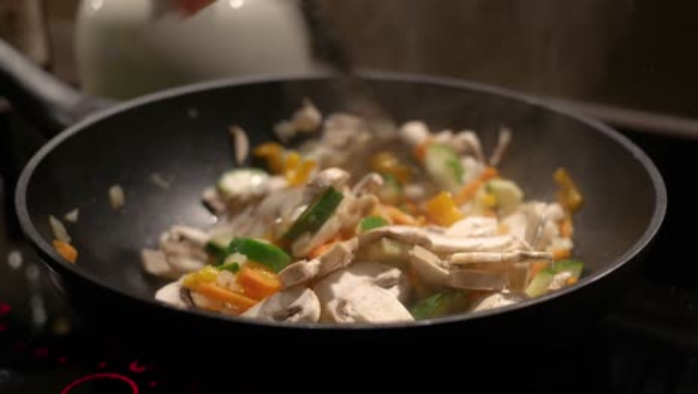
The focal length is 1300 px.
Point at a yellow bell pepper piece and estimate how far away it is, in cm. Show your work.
Pixel: (567, 191)
Edge pixels: (558, 169), (576, 209)
Apparent span = sqrt((576 - 558)**2 + (209 - 169)**2) = 44 px
Actual span ~ 2.1 cm
Distance = focal length * actual span / apparent span = 1300 * 2.1 / 44 = 62.0 cm
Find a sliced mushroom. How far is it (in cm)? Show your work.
Pixel: (440, 241)
Edge pixels: (361, 235), (524, 246)
Apparent span = sqrt((524 - 361)**2 + (246 - 235)**2) = 163 px
Actual span ~ 6.8 cm
Distance = focal length * actual span / apparent span = 1300 * 6.8 / 163 = 54.2 cm
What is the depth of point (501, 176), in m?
0.667
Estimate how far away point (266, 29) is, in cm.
70.8
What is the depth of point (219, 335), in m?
0.453
